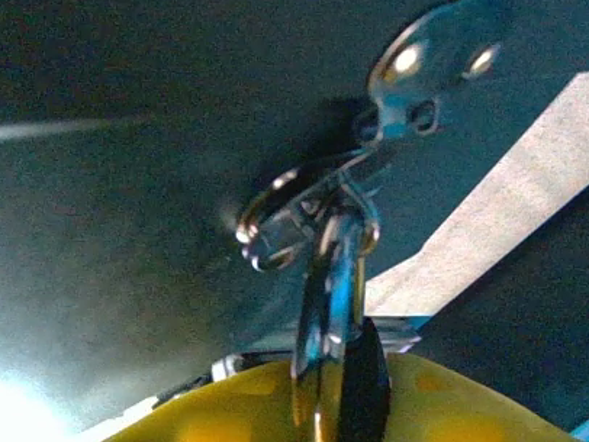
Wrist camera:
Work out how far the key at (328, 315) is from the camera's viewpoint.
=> It's about 4.9 cm away.
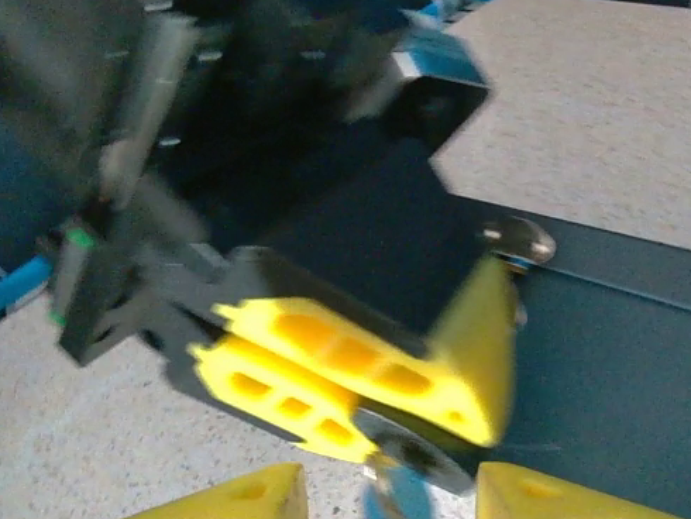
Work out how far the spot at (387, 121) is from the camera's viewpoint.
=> It's about 16.6 cm away.
